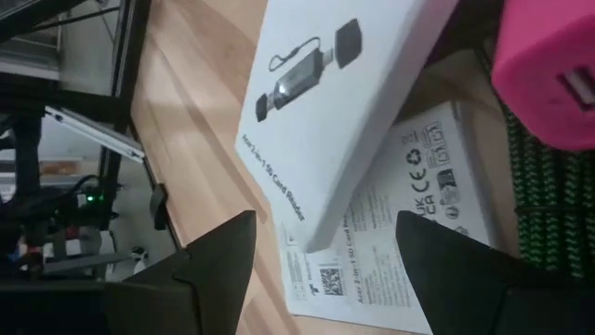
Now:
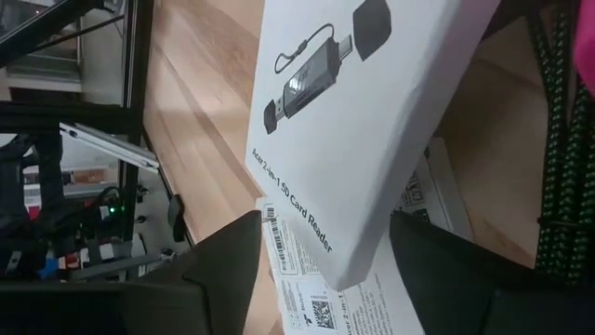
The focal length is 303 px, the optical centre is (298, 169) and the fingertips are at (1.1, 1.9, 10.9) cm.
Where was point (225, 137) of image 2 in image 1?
[215, 131]
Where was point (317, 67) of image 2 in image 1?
[305, 70]
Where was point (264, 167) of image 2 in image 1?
[252, 150]
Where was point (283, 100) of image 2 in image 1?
[274, 94]
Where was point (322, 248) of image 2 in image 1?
[296, 218]
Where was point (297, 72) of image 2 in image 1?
[288, 72]
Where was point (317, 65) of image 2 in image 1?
[305, 68]
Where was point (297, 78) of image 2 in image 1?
[287, 77]
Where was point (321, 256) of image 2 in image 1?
[297, 226]
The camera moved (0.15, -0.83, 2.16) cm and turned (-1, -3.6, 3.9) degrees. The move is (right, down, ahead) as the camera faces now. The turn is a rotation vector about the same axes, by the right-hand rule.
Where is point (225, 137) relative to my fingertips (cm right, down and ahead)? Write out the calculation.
Same point in image 1: (215, 131)
Lens distortion: small
With the camera's turn undone = (215, 131) rotated by (1, 3.6, -3.9) degrees = (232, 131)
Disparity in x = 232 - 225 = 7 px, too small to triangulate
Depth by eye: about 25.8 cm
Right of the camera = (x - centre x) * depth / focal length = (225 - 298) * 25.8 / 303 = -6.2 cm
Down from the camera = (y - centre y) * depth / focal length = (137 - 169) * 25.8 / 303 = -2.7 cm
From the fingertips = (right, down, depth) - fingertips = (-6.2, -2.7, 25.8) - (1.1, 1.9, 10.9) = (-7.3, -4.6, 14.9) cm
Is that point where the fingertips would close? no
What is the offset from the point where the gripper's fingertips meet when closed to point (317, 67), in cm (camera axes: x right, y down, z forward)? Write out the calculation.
Same point in image 1: (305, 70)
Lens distortion: small
With the camera's turn undone = (305, 70) rotated by (1, 3.6, -3.9) degrees = (317, 63)
Disparity in y = 63 - 67 = -4 px, too small to triangulate
Depth by eye: about 9.3 cm
Right of the camera = (x - centre x) * depth / focal length = (317 - 298) * 9.3 / 303 = 0.6 cm
Down from the camera = (y - centre y) * depth / focal length = (67 - 169) * 9.3 / 303 = -3.1 cm
From the fingertips = (right, down, depth) - fingertips = (0.6, -3.1, 9.3) - (1.1, 1.9, 10.9) = (-0.5, -5.0, -1.6) cm
Is that point where the fingertips would close? no
